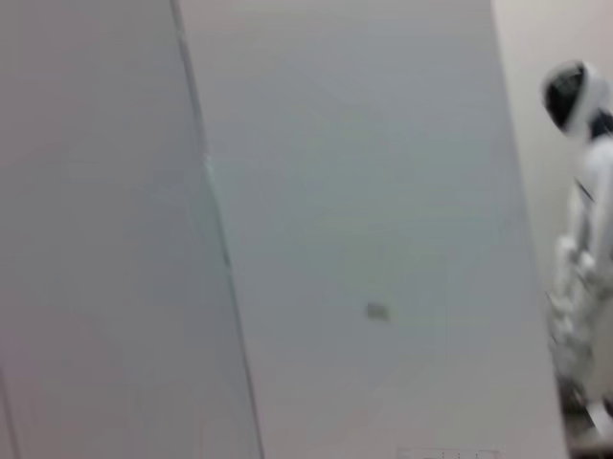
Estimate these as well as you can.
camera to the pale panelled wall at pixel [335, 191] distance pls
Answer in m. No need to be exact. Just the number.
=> 0.77
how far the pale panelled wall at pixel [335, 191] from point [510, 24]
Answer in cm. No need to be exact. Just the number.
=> 224
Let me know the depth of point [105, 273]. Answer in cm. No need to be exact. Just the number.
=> 58
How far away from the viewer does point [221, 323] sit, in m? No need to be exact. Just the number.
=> 0.78
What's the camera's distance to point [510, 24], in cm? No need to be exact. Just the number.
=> 263
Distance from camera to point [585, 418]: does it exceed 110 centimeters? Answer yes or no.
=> yes
